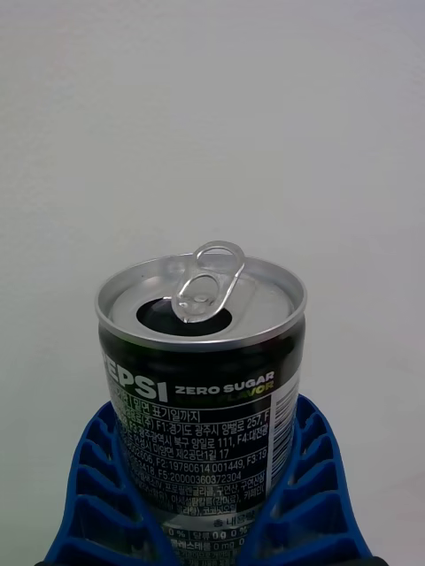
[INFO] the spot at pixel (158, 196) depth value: 16.3 cm
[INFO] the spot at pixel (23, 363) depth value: 18.1 cm
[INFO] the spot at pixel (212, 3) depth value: 14.1 cm
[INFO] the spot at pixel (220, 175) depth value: 16.4 cm
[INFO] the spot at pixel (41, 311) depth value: 17.2 cm
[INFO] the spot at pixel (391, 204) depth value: 18.4 cm
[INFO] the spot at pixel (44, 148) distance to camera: 14.8 cm
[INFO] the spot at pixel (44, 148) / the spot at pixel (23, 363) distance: 10.8 cm
